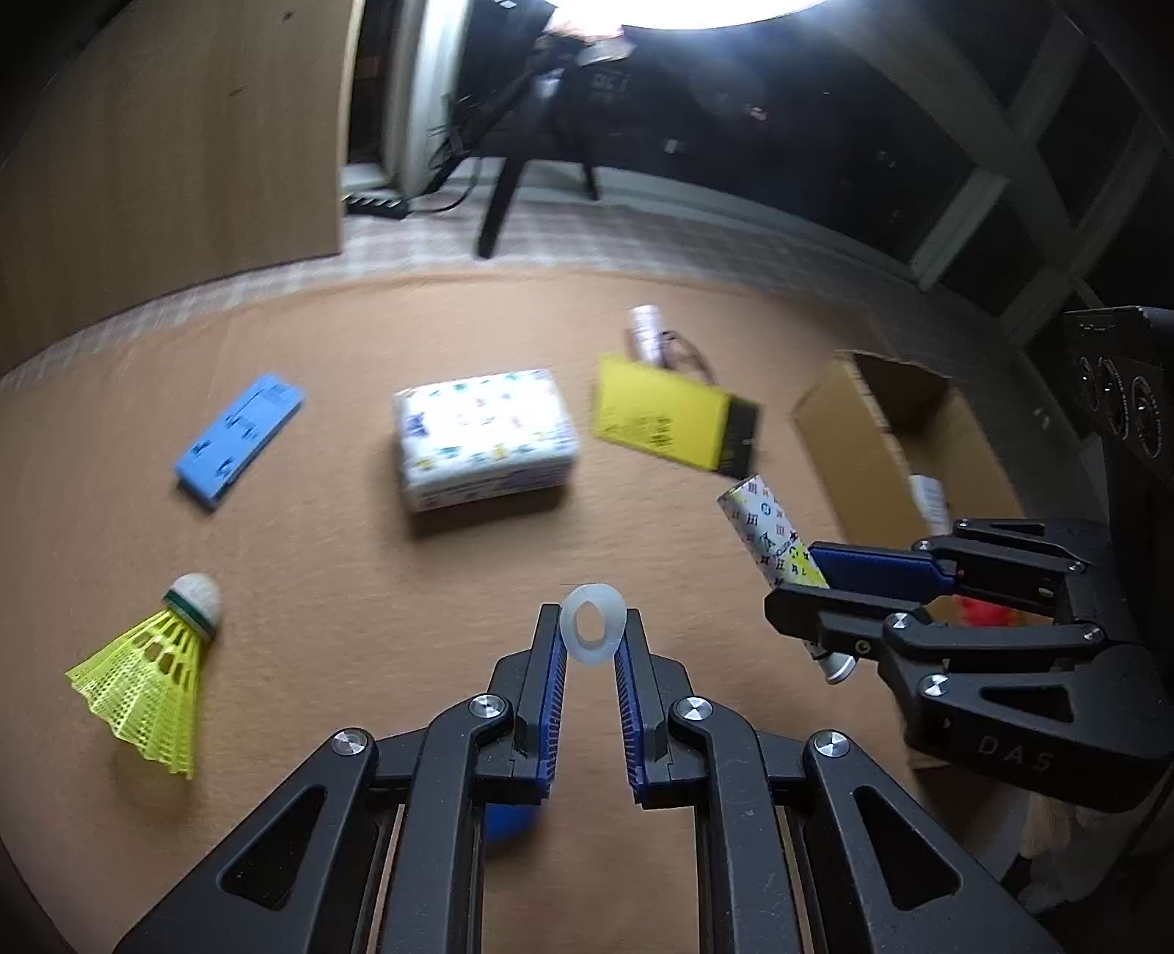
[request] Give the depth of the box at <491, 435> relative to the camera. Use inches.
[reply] 7.3 in
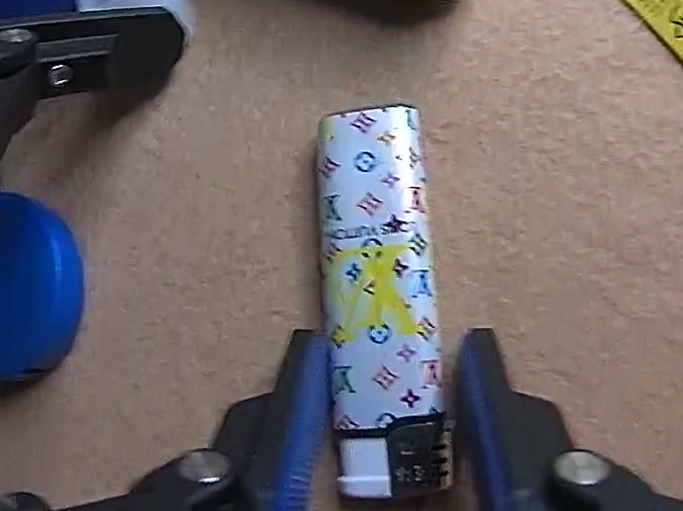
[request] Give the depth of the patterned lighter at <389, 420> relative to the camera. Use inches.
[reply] 4.6 in
